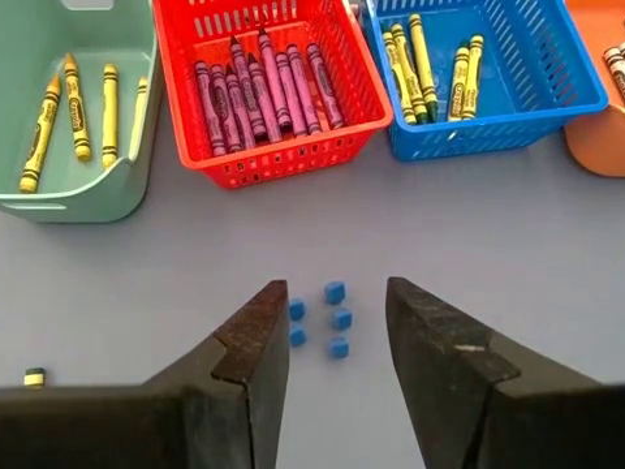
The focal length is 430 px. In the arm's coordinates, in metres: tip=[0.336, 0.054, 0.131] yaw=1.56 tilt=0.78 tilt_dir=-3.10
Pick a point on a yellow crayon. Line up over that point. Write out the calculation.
Yellow crayon: pixel (31, 171)
Going straight down, the gripper lands at: (328, 367)
Gap right in the picture ≈ -0.184 m
Gap up in the picture ≈ 0.118 m
Picture right, in the arm's axes = (cos(yaw), sin(yaw)) = (cos(1.56), sin(1.56)) = (0.011, 1.000)
Picture up, in the arm's axes = (-sin(yaw), cos(yaw)) = (-1.000, 0.011)
Move = gap right × picture right + gap up × picture up = -0.184 × (0.011, 1.000) + 0.118 × (-1.000, 0.011) = (-0.120, -0.183) m
Target = tip + move = (0.336, 0.054) + (-0.120, -0.183) = (0.216, -0.129) m
Distance to move = √((-0.120)² + (-0.183)²) = 0.219 m
Lined up before moving (within 0.02 m)? 0.219 ≥ 0.02, so no
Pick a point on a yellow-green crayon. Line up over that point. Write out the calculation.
Yellow-green crayon: pixel (417, 30)
Going straight down, the gripper lands at: (328, 367)
Gap right in the picture ≈ 0.069 m
Gap up in the picture ≈ 0.227 m
Picture right, in the arm's axes = (cos(yaw), sin(yaw)) = (cos(1.56), sin(1.56)) = (0.011, 1.000)
Picture up, in the arm's axes = (-sin(yaw), cos(yaw)) = (-1.000, 0.011)
Move = gap right × picture right + gap up × picture up = 0.069 × (0.011, 1.000) + 0.227 × (-1.000, 0.011) = (-0.226, 0.071) m
Target = tip + move = (0.336, 0.054) + (-0.226, 0.071) = (0.110, 0.125) m
Distance to move = √((-0.226)² + 0.071²) = 0.237 m
Lined up before moving (within 0.02 m)? 0.237 ≥ 0.02, so no
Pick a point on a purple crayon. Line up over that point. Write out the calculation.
Purple crayon: pixel (315, 59)
Going straight down, the gripper lands at: (328, 367)
Gap right in the picture ≈ -0.003 m
Gap up in the picture ≈ 0.204 m
Picture right, in the arm's axes = (cos(yaw), sin(yaw)) = (cos(1.56), sin(1.56)) = (0.011, 1.000)
Picture up, in the arm's axes = (-sin(yaw), cos(yaw)) = (-1.000, 0.011)
Move = gap right × picture right + gap up × picture up = -0.003 × (0.011, 1.000) + 0.204 × (-1.000, 0.011) = (-0.204, -0.001) m
Target = tip + move = (0.336, 0.054) + (-0.204, -0.001) = (0.132, 0.053) m
Distance to move = √((-0.204)² + (-0.001)²) = 0.204 m
Lined up before moving (within 0.02 m)? 0.204 ≥ 0.02, so no
